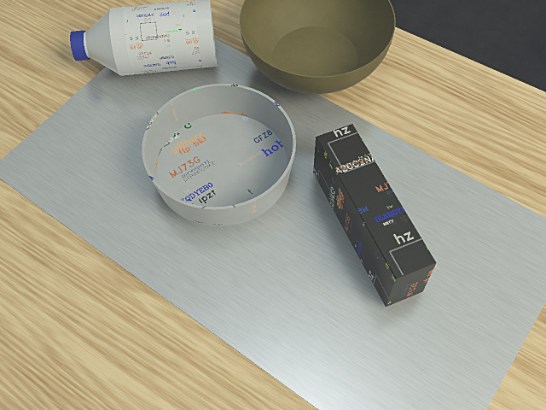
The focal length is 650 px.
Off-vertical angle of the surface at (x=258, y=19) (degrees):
31
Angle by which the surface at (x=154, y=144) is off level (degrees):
83
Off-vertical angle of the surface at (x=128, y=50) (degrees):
29
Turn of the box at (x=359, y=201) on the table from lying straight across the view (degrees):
67
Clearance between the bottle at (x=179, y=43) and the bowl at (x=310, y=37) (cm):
2.8
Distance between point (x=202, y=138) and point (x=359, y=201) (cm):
18.9
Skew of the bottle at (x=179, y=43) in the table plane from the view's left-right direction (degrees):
7
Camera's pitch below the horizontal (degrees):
60
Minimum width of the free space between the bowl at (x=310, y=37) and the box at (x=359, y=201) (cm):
5.4
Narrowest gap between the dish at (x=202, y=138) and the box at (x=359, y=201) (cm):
1.8
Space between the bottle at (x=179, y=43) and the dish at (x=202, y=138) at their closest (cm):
4.0
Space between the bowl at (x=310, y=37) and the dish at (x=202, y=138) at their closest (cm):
1.9
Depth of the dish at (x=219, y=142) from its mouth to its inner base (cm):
3.8
